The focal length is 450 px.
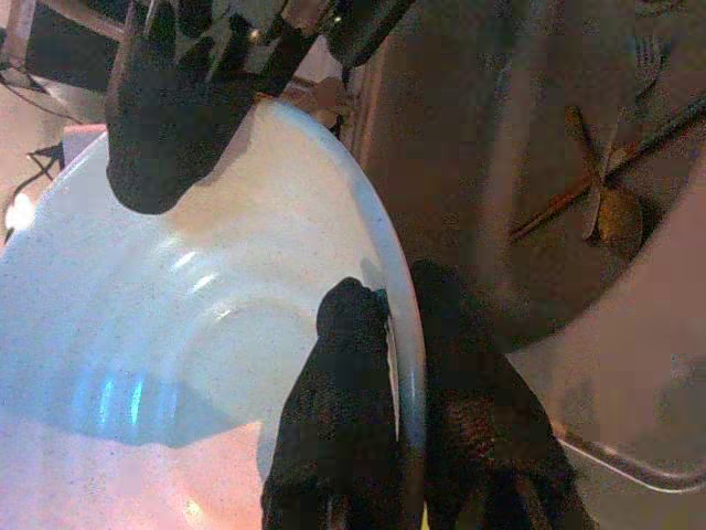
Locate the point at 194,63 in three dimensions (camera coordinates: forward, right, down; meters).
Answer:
(0.102, -0.037, -0.046)

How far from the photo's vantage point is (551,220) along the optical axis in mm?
439

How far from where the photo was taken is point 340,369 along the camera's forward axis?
2.65 inches

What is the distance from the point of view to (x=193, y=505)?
0.479 ft

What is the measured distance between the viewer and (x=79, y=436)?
0.159 metres

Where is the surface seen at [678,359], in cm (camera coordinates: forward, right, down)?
(12.4, 9.0, 2.6)

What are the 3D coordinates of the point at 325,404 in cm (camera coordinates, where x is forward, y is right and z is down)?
(6.3, -0.4, 1.9)

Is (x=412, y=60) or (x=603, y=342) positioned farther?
(x=412, y=60)

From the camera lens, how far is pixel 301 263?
0.135m

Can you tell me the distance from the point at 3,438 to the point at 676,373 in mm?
213

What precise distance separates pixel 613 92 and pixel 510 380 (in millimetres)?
445

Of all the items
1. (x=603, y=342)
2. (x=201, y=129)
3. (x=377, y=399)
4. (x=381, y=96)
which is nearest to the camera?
(x=377, y=399)

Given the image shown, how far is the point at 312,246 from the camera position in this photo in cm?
12.7

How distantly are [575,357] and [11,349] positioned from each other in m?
0.199

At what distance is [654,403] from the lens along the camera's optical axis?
129 mm

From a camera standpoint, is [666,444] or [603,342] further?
[603,342]

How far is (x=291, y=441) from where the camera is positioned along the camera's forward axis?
0.205 ft

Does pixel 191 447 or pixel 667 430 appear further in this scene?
pixel 191 447

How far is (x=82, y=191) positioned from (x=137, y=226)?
20mm

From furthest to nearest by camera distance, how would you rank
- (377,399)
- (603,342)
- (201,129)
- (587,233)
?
(587,233) > (603,342) > (201,129) > (377,399)

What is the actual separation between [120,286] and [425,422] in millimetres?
141

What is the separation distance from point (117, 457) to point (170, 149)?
11.2 cm

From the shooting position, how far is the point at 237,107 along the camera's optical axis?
0.365 ft
